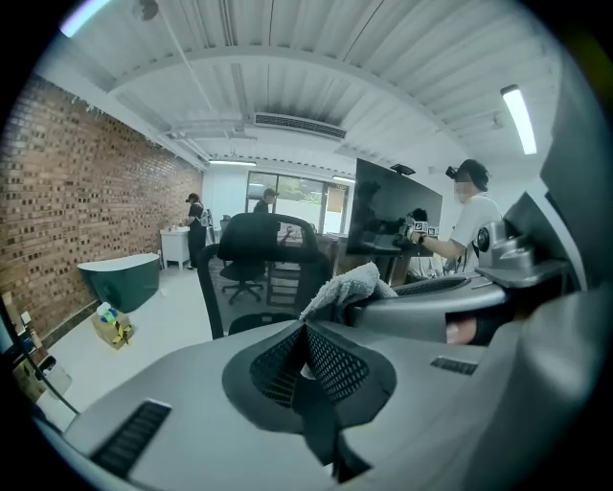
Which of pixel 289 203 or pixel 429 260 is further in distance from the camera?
pixel 289 203

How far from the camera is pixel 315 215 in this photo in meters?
4.662

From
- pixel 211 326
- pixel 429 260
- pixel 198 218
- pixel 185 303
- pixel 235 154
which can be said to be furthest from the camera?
pixel 235 154

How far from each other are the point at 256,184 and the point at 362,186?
160.14 inches

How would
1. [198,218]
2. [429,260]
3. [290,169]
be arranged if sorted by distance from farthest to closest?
1. [290,169]
2. [198,218]
3. [429,260]

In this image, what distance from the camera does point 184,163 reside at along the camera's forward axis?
2.613 metres

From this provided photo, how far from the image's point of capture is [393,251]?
43.49 inches

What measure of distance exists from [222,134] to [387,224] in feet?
10.024

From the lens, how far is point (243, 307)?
0.492 meters

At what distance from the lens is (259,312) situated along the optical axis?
510 mm

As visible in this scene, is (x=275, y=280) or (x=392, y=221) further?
(x=392, y=221)

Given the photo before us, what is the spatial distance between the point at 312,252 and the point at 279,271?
142mm

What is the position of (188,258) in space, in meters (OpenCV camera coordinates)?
(-2.587, 0.341, 2.653)

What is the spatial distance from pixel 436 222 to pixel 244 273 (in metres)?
1.783

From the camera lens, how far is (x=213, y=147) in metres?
2.811

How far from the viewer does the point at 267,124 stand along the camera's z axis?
66.31 inches

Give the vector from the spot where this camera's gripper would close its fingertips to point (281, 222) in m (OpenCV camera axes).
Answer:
(-0.092, -0.120, 0.367)

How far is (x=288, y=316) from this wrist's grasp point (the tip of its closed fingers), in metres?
0.502

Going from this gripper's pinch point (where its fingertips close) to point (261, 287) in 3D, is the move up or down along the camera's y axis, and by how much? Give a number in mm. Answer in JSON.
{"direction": "down", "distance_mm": 110}

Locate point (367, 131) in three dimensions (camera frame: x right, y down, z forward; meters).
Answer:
(1.026, -1.868, 1.973)

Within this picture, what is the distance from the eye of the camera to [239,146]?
2.890m

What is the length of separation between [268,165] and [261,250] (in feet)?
13.672

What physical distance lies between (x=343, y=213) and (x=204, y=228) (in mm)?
4015

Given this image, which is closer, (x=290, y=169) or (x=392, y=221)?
(x=392, y=221)

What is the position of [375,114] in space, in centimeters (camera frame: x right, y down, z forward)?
(97.2, -179.1, 150.3)

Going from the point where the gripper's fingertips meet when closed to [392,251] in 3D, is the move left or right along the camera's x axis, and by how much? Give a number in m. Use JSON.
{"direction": "right", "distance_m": 0.709}

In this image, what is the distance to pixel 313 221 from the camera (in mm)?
4681
